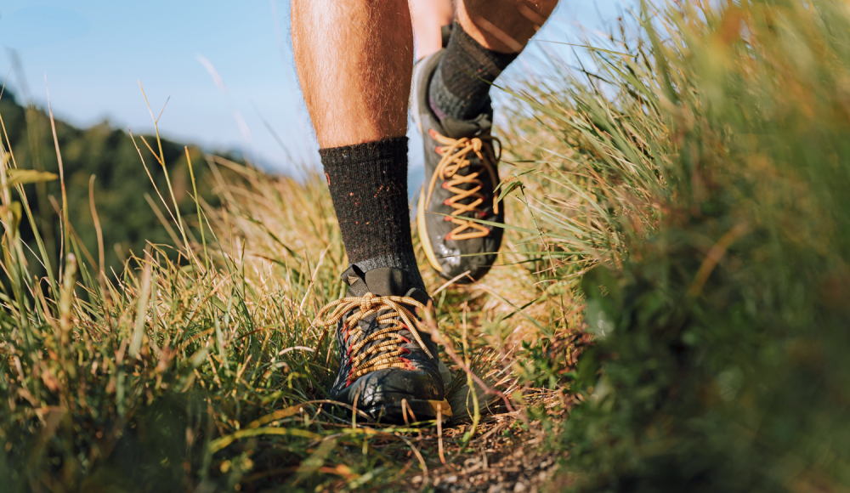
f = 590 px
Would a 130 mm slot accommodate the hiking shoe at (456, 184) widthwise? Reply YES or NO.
YES
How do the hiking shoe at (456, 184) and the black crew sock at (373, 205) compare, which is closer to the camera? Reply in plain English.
That would be the black crew sock.
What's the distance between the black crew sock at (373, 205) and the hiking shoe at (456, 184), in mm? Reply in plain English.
About 189 mm apart.
